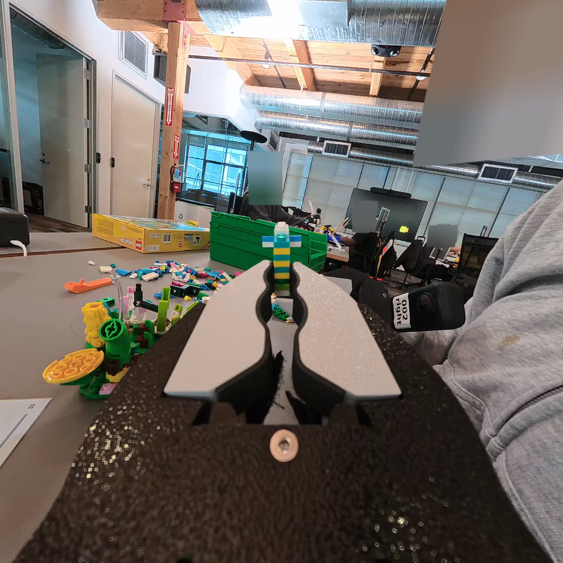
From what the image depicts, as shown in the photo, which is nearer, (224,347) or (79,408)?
(224,347)

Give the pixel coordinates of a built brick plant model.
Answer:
(103, 344)

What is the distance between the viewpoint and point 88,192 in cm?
381.4

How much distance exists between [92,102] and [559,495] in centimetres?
522.4

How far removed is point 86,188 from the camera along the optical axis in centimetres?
377.0

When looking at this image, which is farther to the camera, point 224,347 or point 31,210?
point 31,210

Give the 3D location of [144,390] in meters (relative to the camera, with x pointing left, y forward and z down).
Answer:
(0.037, 0.064, 0.029)

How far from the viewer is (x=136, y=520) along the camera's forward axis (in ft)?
0.13

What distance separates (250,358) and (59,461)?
14.9cm

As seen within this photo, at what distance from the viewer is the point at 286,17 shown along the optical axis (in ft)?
7.12

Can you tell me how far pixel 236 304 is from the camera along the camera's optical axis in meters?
0.09

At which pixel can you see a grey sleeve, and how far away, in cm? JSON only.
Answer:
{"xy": [502, 350], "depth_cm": 19.4}

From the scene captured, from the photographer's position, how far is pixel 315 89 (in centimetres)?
484.0

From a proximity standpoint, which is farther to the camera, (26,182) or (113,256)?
(26,182)

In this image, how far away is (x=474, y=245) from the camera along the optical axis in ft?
7.32

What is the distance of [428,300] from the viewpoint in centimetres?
23.5

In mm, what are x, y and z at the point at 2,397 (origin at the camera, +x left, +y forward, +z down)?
(188, 159, 78)

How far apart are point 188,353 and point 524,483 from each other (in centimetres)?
20.2

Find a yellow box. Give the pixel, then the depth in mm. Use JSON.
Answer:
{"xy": [146, 234], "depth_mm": 561}

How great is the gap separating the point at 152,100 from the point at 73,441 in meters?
5.84
